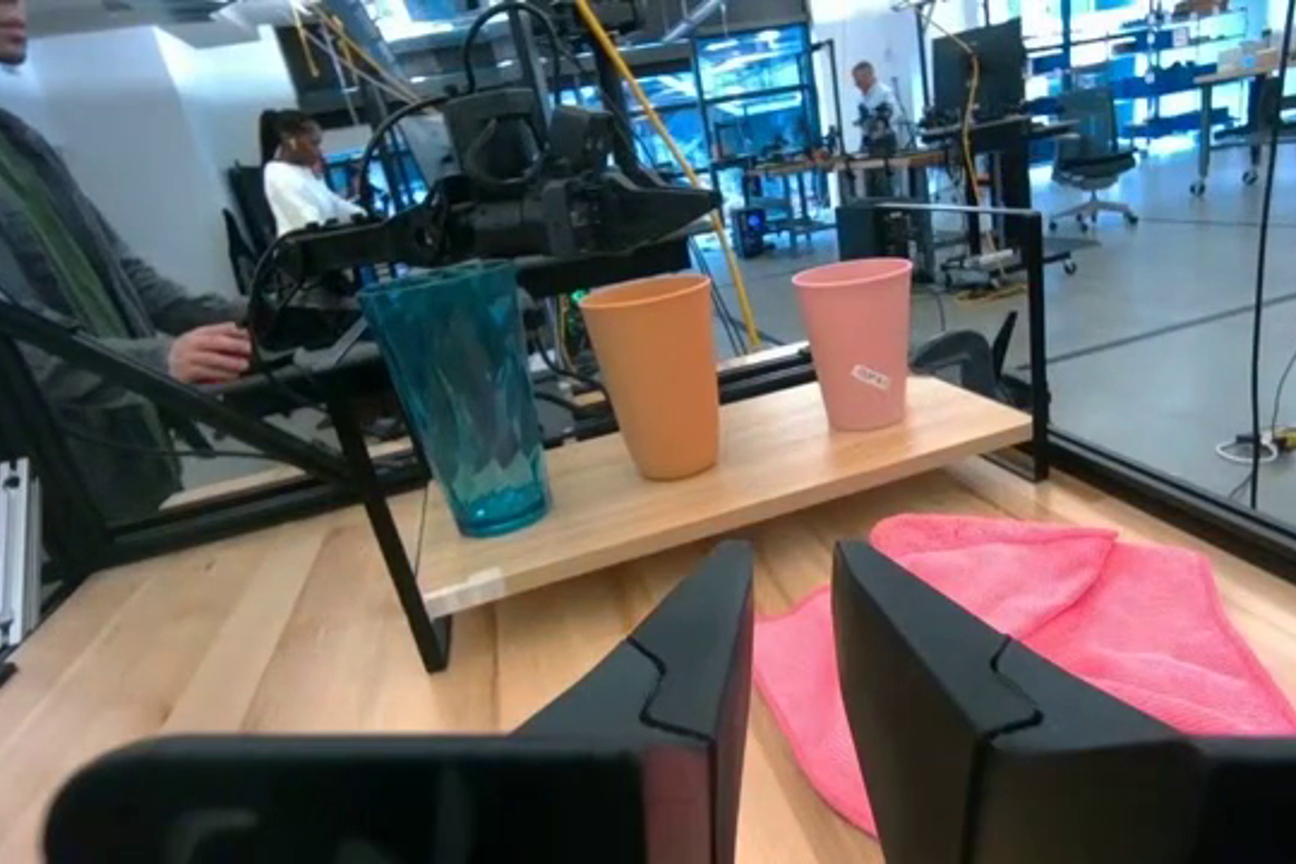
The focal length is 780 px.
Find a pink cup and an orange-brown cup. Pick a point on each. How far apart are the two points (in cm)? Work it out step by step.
Pink cup: pixel (855, 291), depth ≈ 50.9 cm
Orange-brown cup: pixel (651, 313), depth ≈ 46.9 cm
Gap across the image ≈ 13.1 cm
Depth gap = 50.9 - 46.9 = 4.0 cm
Distance = √(gap across the image² + depth gap²) = √(13.1² + 4.0²) = 13.7 cm
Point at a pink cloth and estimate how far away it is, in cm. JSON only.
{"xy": [1105, 601], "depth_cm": 38.0}
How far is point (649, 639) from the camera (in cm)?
7.4
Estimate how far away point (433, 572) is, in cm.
45.1
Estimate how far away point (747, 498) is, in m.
0.477
